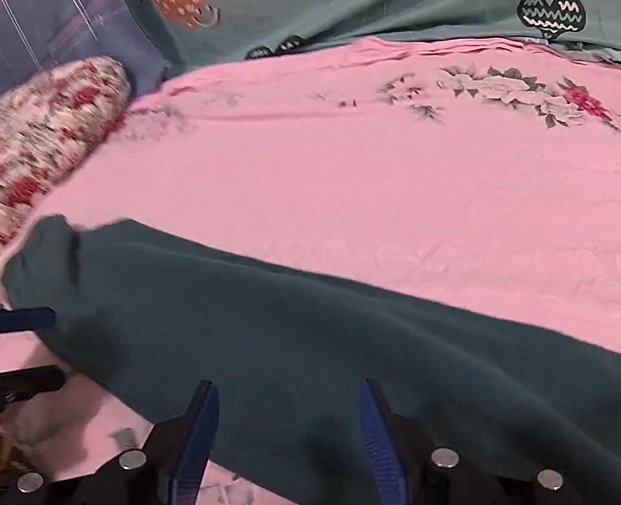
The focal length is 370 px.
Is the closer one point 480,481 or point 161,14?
point 480,481

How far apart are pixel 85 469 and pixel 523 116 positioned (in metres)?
0.521

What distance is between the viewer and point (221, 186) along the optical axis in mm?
392

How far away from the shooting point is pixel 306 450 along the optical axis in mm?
153

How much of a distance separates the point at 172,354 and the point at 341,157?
0.820ft

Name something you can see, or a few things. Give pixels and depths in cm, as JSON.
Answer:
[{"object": "pink floral bedsheet", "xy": [416, 193], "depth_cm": 29.5}]

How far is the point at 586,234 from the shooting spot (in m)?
0.220

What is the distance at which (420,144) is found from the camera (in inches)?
13.83

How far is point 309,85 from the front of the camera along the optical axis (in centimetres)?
55.7

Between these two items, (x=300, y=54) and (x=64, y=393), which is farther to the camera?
(x=300, y=54)

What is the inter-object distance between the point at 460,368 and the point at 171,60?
0.936m

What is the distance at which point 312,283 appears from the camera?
0.217 metres

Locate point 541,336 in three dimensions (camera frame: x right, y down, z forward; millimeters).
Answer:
(121, 40, 161)

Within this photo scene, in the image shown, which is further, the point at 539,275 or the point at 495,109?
the point at 495,109

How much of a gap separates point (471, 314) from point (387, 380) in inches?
2.52

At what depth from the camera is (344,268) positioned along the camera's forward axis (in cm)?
25.3

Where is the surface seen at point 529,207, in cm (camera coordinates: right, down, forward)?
(17.3, -4.0, 25.3)

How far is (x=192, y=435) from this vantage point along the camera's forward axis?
84 millimetres
